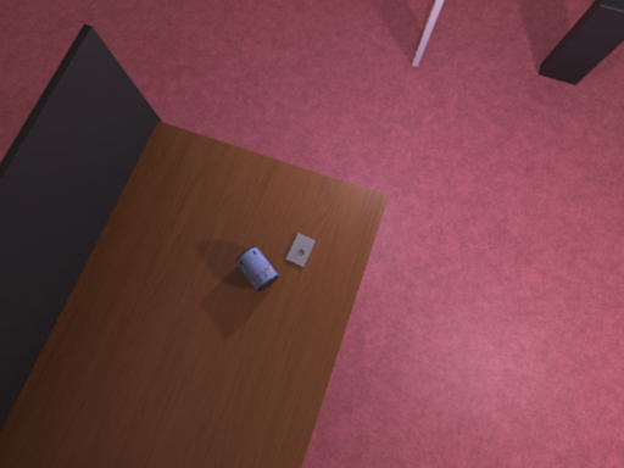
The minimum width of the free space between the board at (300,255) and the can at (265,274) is 5.1 cm.
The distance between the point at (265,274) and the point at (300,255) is 13.5 cm.
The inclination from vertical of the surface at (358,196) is 90°.
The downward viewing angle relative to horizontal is 76°.
